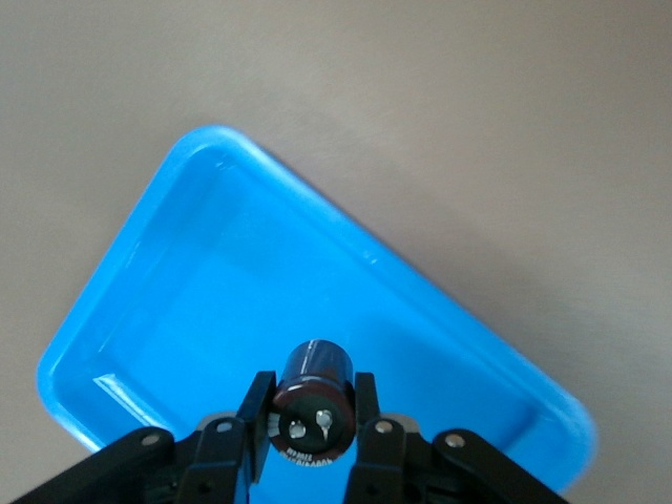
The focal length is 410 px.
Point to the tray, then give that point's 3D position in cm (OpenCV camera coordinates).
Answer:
(210, 264), at (-9.7, 0.6, 30.7)

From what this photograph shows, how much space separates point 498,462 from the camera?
101 mm

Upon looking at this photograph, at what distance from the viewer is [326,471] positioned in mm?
313

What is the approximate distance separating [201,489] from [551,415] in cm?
24.3

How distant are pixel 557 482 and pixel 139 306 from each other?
32.0 centimetres

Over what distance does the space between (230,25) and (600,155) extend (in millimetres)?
262

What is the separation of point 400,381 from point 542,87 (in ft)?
0.719

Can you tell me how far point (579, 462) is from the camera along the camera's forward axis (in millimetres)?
248

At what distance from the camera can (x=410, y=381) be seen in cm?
29.4

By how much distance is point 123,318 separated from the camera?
1.061 ft

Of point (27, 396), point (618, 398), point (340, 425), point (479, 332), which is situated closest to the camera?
point (340, 425)

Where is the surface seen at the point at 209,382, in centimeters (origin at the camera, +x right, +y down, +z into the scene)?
(-10.3, 10.0, 32.0)

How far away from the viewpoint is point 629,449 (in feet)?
0.907

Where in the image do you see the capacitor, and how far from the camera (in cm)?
[312,402], 13.1 cm

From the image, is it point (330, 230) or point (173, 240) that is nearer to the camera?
point (330, 230)

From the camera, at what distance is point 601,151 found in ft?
0.840

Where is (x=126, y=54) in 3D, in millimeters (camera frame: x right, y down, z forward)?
(-156, -149, 296)

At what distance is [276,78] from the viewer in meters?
0.282

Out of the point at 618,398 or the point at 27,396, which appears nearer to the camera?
the point at 618,398
